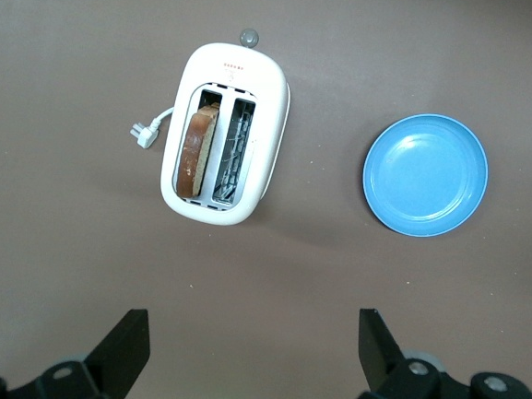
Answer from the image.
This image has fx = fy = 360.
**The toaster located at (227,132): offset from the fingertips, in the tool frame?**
0.051 m to the left, then 0.098 m up, then 0.280 m forward

